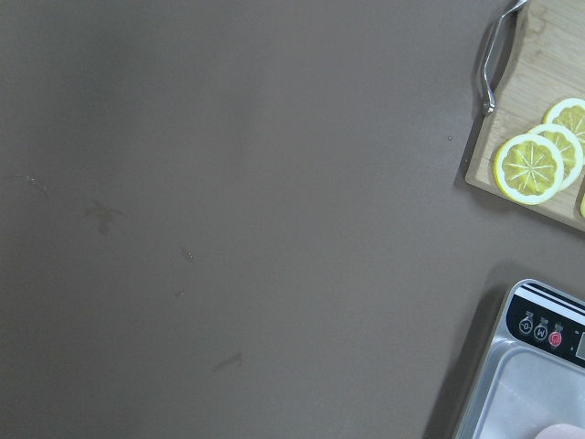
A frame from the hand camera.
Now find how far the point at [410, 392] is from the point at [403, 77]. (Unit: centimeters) Approximately 26.4 cm.
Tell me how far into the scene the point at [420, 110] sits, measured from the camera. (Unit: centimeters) Approximately 36.0 cm.
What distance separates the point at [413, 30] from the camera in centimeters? Approximately 36.1 cm.
